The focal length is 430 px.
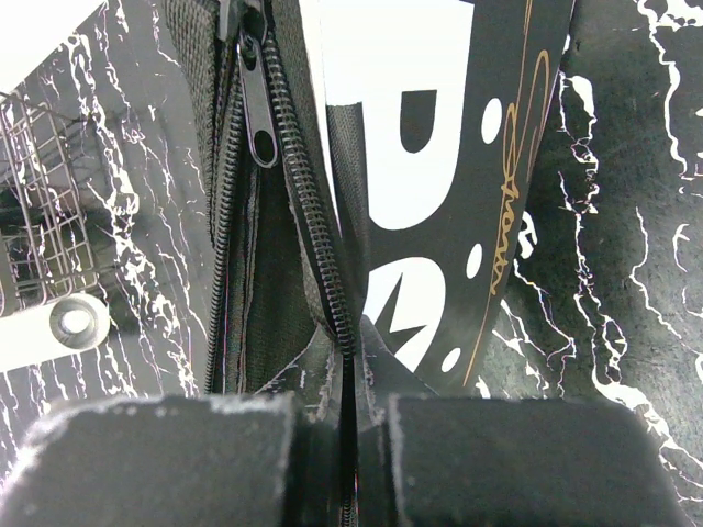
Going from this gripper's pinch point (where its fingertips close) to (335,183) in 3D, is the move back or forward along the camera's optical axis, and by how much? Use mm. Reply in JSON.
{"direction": "back", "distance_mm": 28}

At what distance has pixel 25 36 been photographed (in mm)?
463

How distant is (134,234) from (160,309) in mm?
86

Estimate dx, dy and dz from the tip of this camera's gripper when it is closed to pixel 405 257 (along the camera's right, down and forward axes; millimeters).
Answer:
(21, -24, 20)

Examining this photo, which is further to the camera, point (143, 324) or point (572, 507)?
point (143, 324)

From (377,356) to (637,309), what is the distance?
9.09 inches

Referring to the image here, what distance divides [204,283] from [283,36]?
1.176 feet

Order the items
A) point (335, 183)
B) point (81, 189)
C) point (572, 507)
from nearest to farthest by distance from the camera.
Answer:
point (572, 507) → point (335, 183) → point (81, 189)

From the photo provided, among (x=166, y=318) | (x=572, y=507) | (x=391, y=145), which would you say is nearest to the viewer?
(x=572, y=507)

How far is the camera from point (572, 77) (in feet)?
0.855

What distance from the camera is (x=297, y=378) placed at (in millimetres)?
88

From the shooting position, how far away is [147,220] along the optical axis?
45.0 cm

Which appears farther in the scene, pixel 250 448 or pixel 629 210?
pixel 629 210

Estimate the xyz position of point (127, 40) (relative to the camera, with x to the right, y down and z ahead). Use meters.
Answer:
(-0.231, -0.232, 0.432)

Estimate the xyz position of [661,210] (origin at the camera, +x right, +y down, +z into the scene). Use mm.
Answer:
(179, -34, 248)

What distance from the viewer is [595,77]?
255 mm

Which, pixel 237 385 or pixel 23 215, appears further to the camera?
pixel 23 215

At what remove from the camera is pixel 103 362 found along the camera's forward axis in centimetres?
51.8

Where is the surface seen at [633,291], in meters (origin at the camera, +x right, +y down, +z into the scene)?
(0.169, 0.014, 0.260)

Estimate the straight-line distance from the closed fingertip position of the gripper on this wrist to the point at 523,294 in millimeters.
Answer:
181

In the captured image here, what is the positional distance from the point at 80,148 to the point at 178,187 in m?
0.164

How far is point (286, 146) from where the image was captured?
0.104 m

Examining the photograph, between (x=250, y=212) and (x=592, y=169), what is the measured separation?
9.13 inches

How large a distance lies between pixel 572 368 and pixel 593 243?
0.083 meters

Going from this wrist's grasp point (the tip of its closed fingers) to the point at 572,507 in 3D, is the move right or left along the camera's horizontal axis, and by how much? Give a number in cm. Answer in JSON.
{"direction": "right", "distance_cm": 1.7}

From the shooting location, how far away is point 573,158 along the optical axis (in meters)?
0.266

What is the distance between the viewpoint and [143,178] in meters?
0.446
